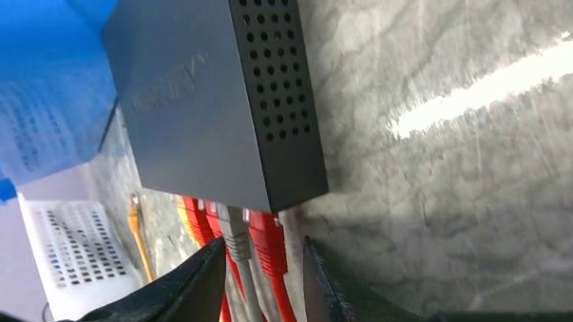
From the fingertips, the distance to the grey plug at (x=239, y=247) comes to 29 millimetres.
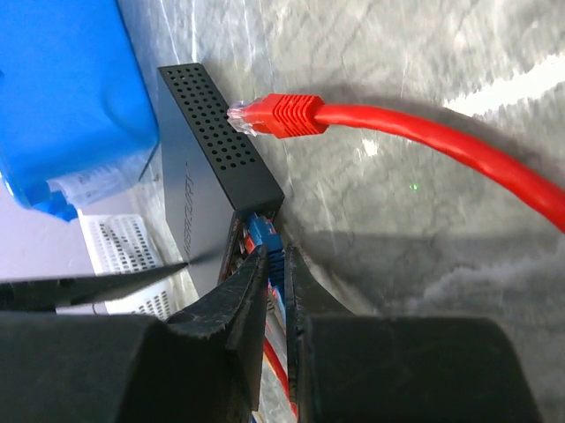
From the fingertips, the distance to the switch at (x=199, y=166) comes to 60 millimetres.
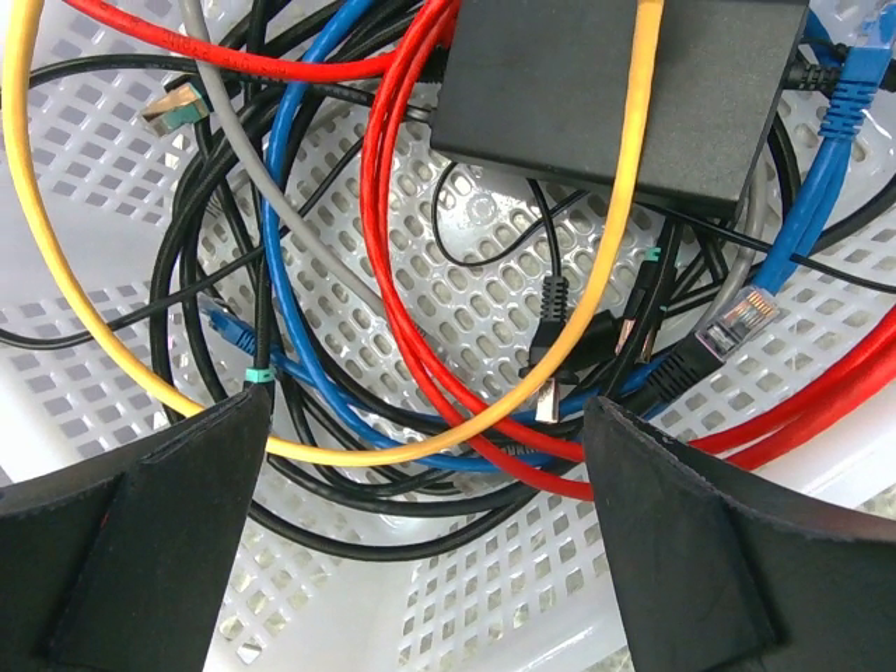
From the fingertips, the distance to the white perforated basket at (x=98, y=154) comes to 172 millimetres.
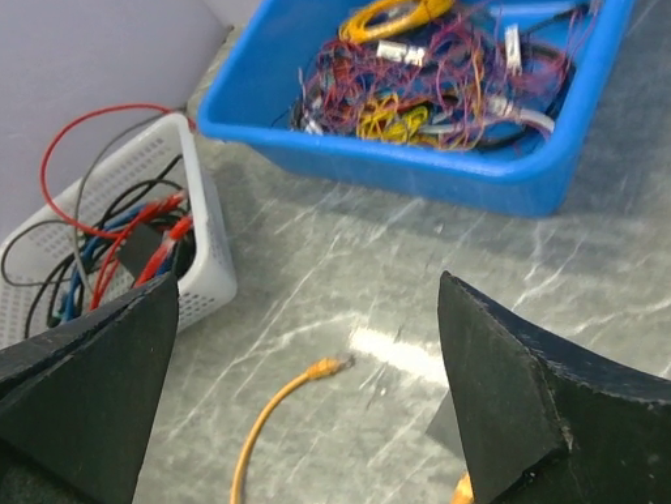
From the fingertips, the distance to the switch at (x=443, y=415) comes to 308 millimetres.
